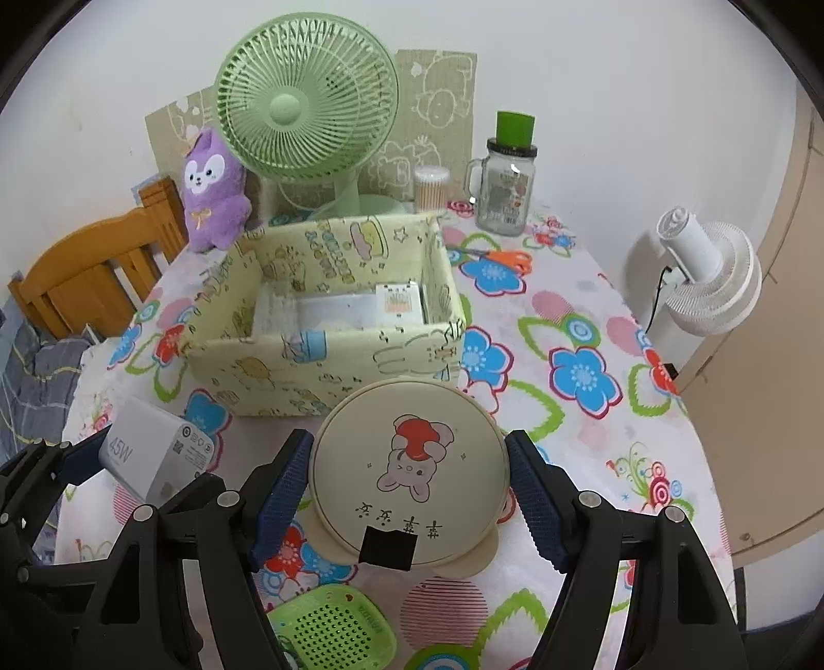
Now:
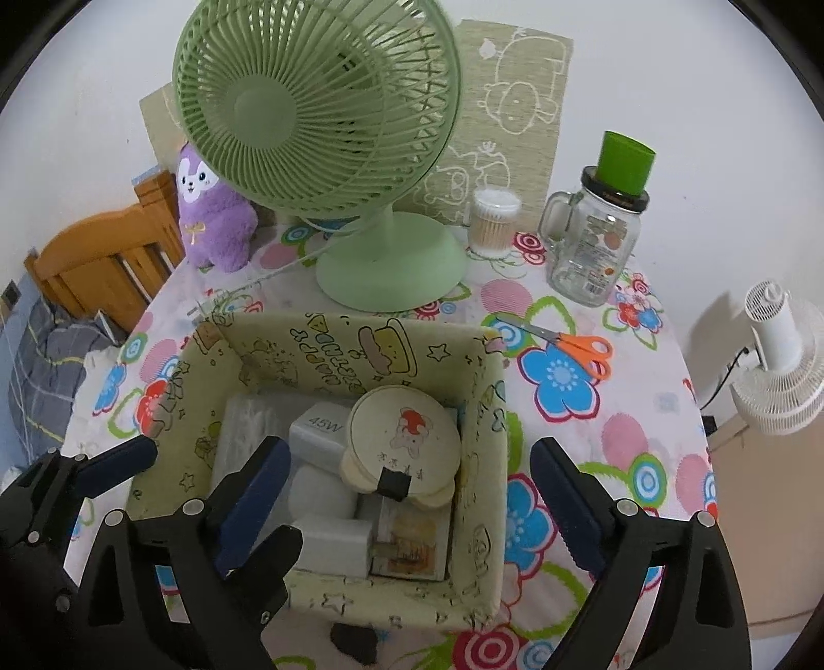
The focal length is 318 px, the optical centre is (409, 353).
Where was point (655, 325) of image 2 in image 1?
[568, 244]
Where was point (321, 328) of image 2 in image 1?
[326, 228]
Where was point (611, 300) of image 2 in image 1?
[528, 231]
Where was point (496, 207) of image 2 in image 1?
[431, 176]
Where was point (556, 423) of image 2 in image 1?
[494, 297]
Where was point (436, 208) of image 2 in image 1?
[387, 191]
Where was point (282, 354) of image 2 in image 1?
[296, 257]
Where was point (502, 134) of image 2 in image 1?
[432, 129]
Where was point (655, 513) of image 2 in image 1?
[594, 350]
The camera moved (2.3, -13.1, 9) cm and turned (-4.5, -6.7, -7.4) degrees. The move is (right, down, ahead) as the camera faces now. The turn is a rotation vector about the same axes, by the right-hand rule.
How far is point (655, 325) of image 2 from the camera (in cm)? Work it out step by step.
In image 1: (568, 244)
Lens distortion: too large to triangulate
Depth ≈ 29.7 cm
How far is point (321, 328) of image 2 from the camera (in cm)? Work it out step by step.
In image 1: (326, 228)
Lens distortion: too large to triangulate
Depth ≈ 18.3 cm
